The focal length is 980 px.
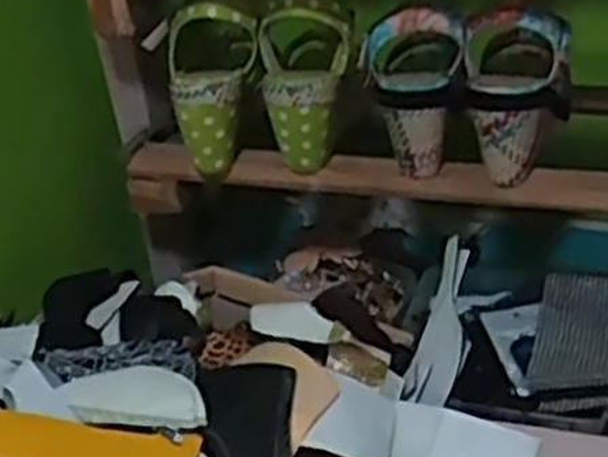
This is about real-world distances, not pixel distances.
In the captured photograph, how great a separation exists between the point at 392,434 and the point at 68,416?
0.195m

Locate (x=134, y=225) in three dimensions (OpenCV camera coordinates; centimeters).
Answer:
(-17.9, -0.4, 103.8)

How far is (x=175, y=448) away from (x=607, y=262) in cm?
73.5

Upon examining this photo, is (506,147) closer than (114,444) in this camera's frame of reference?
No

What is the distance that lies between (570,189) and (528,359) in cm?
17.8

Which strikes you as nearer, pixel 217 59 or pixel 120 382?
pixel 120 382

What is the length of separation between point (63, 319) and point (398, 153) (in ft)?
0.995

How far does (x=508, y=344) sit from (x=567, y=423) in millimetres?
90

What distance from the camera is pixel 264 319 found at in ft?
2.197

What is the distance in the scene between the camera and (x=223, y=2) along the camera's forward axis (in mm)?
820

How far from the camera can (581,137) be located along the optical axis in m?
0.917

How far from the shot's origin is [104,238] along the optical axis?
1031mm

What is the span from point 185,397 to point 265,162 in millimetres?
329

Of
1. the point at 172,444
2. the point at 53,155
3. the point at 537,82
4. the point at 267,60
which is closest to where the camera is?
the point at 172,444

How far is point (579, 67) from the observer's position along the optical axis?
110.6cm

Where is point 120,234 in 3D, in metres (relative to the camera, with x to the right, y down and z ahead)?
(-0.194, 0.006, 1.039)

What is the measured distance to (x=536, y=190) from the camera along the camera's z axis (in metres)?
0.814

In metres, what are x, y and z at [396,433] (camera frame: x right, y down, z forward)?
(0.053, 0.117, 0.567)

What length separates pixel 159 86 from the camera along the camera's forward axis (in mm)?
940

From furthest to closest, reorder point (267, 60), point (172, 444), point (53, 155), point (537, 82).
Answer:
point (53, 155), point (267, 60), point (537, 82), point (172, 444)

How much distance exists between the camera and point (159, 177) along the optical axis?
0.913 metres

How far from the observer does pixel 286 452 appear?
1.778 feet

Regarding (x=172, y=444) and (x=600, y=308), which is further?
(x=600, y=308)
